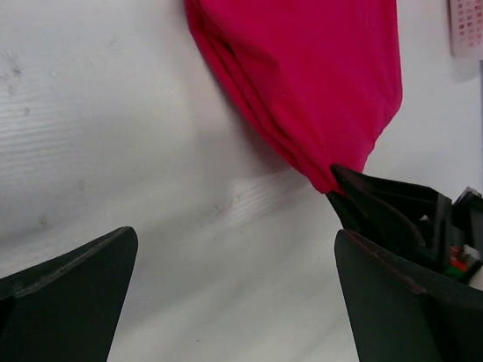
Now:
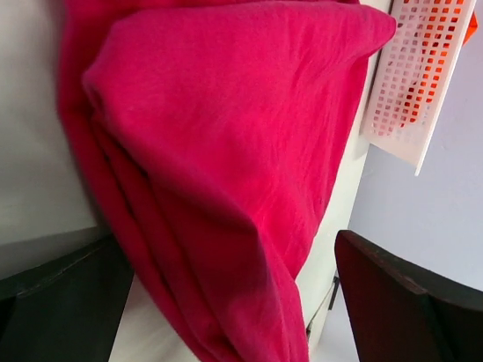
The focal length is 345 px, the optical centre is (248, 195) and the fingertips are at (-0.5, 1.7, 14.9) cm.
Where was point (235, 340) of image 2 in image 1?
[280, 124]
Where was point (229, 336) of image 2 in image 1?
[277, 123]
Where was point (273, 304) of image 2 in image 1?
[300, 106]
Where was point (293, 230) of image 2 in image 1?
[354, 96]
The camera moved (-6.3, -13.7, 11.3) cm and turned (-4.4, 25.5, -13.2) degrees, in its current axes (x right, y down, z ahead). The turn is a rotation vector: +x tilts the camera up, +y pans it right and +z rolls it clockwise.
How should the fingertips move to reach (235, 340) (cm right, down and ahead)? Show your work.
Same point in image 1: (280, 124)
Lens distortion: small
Corrected for the turn = (280, 124) rotated by (4.4, -25.5, 13.2) degrees = (142, 83)
Parallax in y = 83 - 340 = -257 px
Pixels from centre = 83 - 195 = -112 px
Depth = (focal length × move down - pixels from centre × move ahead) / parallax = (345 × (-13.7) - (-112) × 11.3) / (-257) = (-4726.5 - (-1265.6)) / (-257) = -3460.9 / (-257) = 13.5 cm
Right of the camera = (x - centre x) × depth / focal length = (235 - 248) × 13.5 / 345 = -0.5 cm
Down from the camera = (y - centre y) × depth / focal length = (340 - 195) × 13.5 / 345 = 5.7 cm
From the fingertips = (right, down, depth) - fingertips = (-0.5, 5.7, 13.5) - (-0.5, 1.7, 14.9) = (0.0, 4.0, -1.4) cm
Between the fingers? maybe
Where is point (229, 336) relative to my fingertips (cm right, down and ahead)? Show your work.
Same point in image 1: (277, 123)
Lens distortion: small
Corrected for the turn = (277, 123) rotated by (4.4, -25.5, 13.2) degrees = (139, 81)
Parallax in y = 81 - 336 = -255 px
Pixels from centre = 81 - 195 = -114 px
Depth = (focal length × move down - pixels from centre × move ahead) / parallax = (345 × (-13.7) - (-114) × 11.3) / (-255) = (-4726.5 - (-1288.2)) / (-255) = -3438.3 / (-255) = 13.5 cm
Right of the camera = (x - centre x) × depth / focal length = (229 - 248) × 13.5 / 345 = -0.7 cm
Down from the camera = (y - centre y) × depth / focal length = (336 - 195) × 13.5 / 345 = 5.5 cm
From the fingertips = (right, down, depth) - fingertips = (-0.7, 5.5, 13.5) - (-0.5, 1.7, 14.9) = (-0.2, 3.8, -1.4) cm
Between the fingers? maybe
